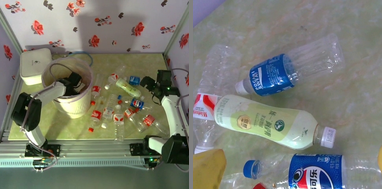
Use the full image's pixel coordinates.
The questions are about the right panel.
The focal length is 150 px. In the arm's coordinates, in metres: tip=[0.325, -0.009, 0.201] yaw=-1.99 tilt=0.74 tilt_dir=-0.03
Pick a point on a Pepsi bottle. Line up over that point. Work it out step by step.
Pepsi bottle: at (317, 171)
Spot straight below the gripper: (332, 140)
Offset right in the image ≈ -0.024 m
Offset up in the image ≈ -0.040 m
Image right, in the arm's axes = (cos(yaw), sin(yaw)) = (cos(-1.99), sin(-1.99)) = (-0.407, -0.913)
Image up, in the arm's axes = (-sin(yaw), cos(yaw)) = (0.913, -0.407)
Move = offset right · image right + offset up · image up = -0.024 · (-0.407, -0.913) + (-0.040) · (0.913, -0.407) = (-0.027, 0.038) m
Goal = tip + move = (0.325, -0.009) + (-0.027, 0.038) = (0.298, 0.029) m
Distance to move = √((-0.027)² + 0.038²) = 0.047 m
Lined up to begin with (within 0.02 m)? 0.047 ≥ 0.02, so no
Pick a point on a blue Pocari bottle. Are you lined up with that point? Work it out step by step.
Blue Pocari bottle: at (274, 76)
Spot straight below the gripper: (332, 140)
Offset right in the image ≈ -0.087 m
Offset up in the image ≈ 0.105 m
Image right, in the arm's axes = (cos(yaw), sin(yaw)) = (cos(-1.99), sin(-1.99)) = (-0.407, -0.913)
Image up, in the arm's axes = (-sin(yaw), cos(yaw)) = (0.913, -0.407)
Move = offset right · image right + offset up · image up = -0.087 · (-0.407, -0.913) + 0.105 · (0.913, -0.407) = (0.131, 0.037) m
Goal = tip + move = (0.325, -0.009) + (0.131, 0.037) = (0.456, 0.028) m
Distance to move = √(0.131² + 0.037²) = 0.136 m
Lined up (within 0.02 m)? 0.136 ≥ 0.02, so no
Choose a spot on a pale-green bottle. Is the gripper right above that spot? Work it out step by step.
Pale-green bottle: at (266, 124)
Spot straight below the gripper: (332, 140)
Offset right in the image ≈ -0.100 m
Offset up in the image ≈ 0.027 m
Image right, in the arm's axes = (cos(yaw), sin(yaw)) = (cos(-1.99), sin(-1.99)) = (-0.407, -0.913)
Image up, in the arm's axes = (-sin(yaw), cos(yaw)) = (0.913, -0.407)
Move = offset right · image right + offset up · image up = -0.100 · (-0.407, -0.913) + 0.027 · (0.913, -0.407) = (0.065, 0.080) m
Goal = tip + move = (0.325, -0.009) + (0.065, 0.080) = (0.390, 0.071) m
Distance to move = √(0.065² + 0.080²) = 0.103 m
Lined up (within 0.02 m)? 0.103 ≥ 0.02, so no
